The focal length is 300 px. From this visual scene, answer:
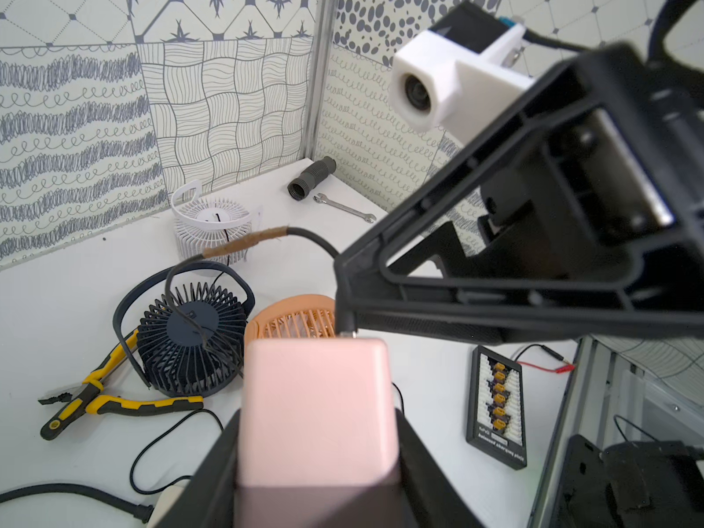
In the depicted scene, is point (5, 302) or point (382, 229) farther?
point (5, 302)

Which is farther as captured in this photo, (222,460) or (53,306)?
(53,306)

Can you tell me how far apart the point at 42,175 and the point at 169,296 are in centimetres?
27.8

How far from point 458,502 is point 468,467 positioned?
39.5 cm

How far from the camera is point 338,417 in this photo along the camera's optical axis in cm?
7.0

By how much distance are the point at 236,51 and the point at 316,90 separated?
23.7cm

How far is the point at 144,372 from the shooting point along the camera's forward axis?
31.5 cm

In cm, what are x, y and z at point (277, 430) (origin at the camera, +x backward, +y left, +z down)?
(-6.8, 1.8, 3.6)

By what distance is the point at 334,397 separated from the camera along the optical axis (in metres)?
0.072

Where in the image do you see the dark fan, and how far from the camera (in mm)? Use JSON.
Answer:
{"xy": [190, 339], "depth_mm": 332}

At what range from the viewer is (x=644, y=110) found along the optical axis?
74mm

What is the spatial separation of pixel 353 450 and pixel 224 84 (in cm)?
64.4

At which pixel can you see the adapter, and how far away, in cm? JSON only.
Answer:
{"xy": [318, 412], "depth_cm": 7.0}

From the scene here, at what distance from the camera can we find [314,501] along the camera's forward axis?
0.065 m

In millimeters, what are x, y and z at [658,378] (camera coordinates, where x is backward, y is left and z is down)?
(-567, -508, 179)

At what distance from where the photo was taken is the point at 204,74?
0.499 meters

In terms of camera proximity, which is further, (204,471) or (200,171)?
(200,171)

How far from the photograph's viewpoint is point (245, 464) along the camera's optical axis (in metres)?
0.066

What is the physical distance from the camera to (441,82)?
139 millimetres
